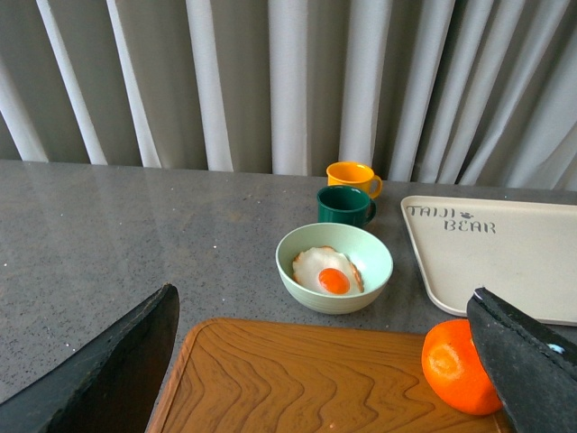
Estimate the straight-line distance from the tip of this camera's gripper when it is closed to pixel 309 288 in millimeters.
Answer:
298

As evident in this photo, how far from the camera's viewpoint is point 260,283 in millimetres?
437

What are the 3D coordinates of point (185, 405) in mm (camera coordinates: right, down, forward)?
(-84, 151, 294)

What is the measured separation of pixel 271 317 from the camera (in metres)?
0.391

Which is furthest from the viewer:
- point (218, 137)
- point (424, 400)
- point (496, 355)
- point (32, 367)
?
point (218, 137)

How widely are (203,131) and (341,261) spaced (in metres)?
0.418

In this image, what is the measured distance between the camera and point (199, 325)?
0.368 meters

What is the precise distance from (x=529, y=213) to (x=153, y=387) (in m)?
0.656

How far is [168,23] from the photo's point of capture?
1.937ft

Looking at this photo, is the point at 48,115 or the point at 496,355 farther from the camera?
the point at 48,115

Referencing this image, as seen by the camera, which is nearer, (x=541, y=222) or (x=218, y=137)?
(x=541, y=222)

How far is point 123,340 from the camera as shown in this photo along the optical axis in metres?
0.074

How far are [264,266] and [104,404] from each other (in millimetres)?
399

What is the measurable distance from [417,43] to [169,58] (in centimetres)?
41.2

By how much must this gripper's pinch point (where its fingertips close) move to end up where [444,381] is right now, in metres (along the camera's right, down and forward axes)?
(0.113, 0.103, 0.178)

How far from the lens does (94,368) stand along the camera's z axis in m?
0.066

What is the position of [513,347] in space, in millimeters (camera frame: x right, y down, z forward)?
(51, 29, 81)

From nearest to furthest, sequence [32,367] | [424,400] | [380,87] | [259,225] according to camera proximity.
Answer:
1. [424,400]
2. [32,367]
3. [259,225]
4. [380,87]

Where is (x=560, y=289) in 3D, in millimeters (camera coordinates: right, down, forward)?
(331, 82, 432)

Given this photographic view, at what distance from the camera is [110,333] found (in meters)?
0.077

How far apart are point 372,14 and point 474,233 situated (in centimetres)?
35.4

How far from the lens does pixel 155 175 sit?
2.266 ft

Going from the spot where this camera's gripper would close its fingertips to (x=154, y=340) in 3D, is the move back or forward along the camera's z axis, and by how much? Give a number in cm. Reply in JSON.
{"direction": "back", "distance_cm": 1.7}

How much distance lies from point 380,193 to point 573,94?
32.3 centimetres

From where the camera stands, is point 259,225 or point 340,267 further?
point 259,225

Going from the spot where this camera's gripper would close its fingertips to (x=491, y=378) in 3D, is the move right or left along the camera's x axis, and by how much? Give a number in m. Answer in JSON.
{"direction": "right", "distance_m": 0.042}

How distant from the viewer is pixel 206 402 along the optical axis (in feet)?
0.969
